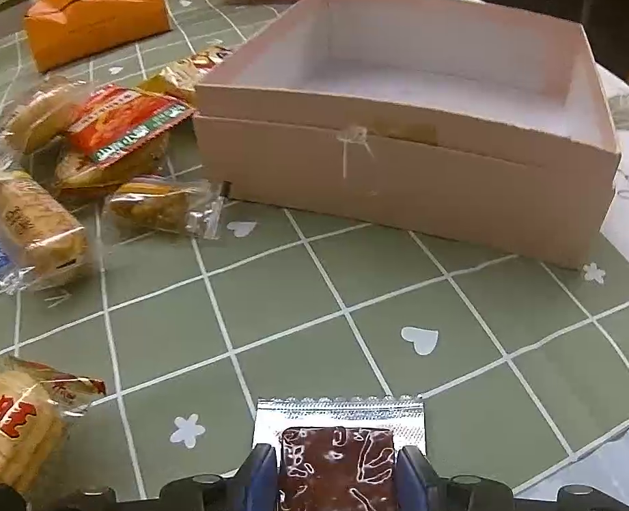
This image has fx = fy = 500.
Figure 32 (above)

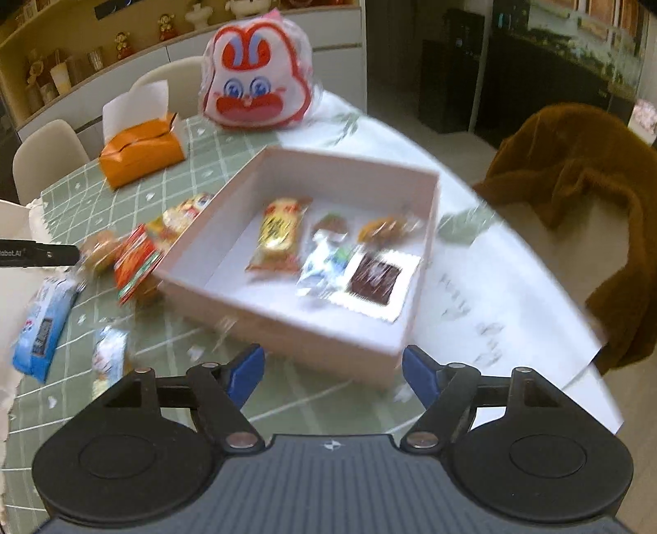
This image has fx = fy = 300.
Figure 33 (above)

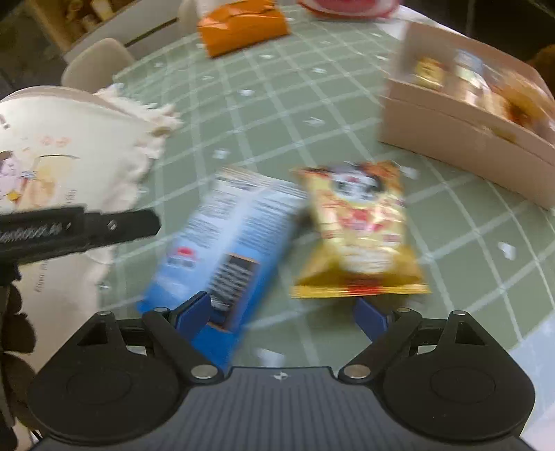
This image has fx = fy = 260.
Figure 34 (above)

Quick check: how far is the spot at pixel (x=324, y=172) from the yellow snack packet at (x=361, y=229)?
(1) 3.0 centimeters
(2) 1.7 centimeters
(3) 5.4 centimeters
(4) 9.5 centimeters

3

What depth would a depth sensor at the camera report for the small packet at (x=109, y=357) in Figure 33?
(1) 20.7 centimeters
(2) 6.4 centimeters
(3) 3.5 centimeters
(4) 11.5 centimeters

1

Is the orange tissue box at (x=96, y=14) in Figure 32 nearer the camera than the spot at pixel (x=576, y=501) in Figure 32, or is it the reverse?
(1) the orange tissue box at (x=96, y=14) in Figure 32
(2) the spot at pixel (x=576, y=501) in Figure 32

2

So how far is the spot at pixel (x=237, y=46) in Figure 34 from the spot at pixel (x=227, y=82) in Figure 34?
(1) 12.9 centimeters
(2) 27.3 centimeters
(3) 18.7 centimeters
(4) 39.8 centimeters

1

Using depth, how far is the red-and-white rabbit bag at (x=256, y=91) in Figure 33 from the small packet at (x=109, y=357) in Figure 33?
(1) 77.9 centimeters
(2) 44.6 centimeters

2

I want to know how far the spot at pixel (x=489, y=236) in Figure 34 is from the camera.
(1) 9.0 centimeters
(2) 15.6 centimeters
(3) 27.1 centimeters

2

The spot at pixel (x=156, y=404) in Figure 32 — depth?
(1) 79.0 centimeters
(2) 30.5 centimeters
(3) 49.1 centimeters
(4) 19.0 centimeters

4

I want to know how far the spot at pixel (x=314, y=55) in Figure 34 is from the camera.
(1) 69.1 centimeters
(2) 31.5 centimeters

2

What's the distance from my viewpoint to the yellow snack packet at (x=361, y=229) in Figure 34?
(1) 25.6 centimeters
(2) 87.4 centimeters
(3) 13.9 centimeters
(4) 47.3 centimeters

3

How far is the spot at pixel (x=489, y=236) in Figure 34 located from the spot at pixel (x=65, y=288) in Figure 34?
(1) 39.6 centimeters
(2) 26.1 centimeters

1

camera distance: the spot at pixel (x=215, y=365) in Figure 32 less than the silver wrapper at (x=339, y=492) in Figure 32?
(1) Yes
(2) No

2

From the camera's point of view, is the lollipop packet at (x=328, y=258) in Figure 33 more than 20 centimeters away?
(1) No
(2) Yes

2

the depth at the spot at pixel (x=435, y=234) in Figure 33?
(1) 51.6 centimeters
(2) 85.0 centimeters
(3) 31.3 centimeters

3

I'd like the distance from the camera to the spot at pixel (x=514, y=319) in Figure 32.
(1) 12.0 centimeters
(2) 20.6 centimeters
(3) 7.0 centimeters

2

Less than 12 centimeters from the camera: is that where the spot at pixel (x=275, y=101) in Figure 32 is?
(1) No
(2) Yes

1

